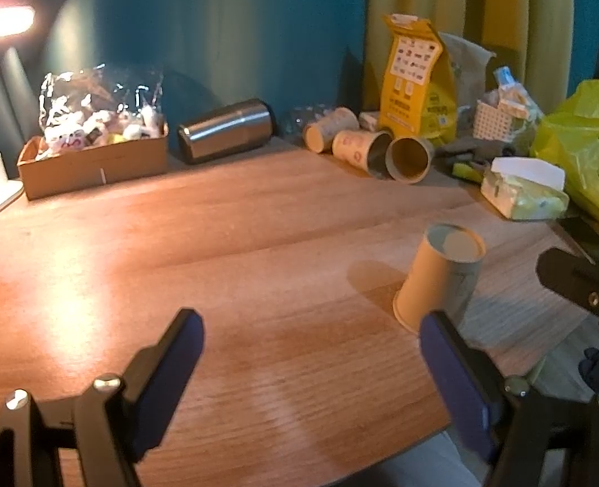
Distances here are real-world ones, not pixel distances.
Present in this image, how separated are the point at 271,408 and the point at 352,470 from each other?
0.073m

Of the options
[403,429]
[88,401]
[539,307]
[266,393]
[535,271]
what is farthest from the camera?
[535,271]

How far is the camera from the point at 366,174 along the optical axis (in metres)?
0.539

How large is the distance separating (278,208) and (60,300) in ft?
0.945

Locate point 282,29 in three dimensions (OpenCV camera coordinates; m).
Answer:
(-0.034, -0.402, 0.561)

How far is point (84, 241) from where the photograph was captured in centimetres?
36.1

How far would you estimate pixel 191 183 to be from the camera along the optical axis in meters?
0.494

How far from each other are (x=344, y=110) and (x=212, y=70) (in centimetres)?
26.2

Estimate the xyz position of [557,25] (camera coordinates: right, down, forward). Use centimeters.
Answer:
(67.3, -56.0, 57.2)

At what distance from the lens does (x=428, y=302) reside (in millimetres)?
264

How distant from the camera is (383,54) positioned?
661 millimetres

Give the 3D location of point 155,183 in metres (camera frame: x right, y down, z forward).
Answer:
(-0.220, -0.089, 0.490)

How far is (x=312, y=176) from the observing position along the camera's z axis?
20.82 inches

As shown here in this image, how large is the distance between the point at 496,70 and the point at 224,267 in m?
0.605

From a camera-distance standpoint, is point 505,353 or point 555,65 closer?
point 505,353

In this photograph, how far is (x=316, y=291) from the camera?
32.6 cm

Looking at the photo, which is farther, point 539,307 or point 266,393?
point 539,307

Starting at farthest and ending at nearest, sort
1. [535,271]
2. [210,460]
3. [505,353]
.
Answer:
[535,271] → [505,353] → [210,460]

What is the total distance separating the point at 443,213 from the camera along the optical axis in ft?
1.480

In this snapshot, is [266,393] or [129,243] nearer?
[266,393]

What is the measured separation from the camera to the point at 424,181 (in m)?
0.527

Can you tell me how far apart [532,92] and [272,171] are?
720 millimetres

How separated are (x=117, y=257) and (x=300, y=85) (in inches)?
19.25
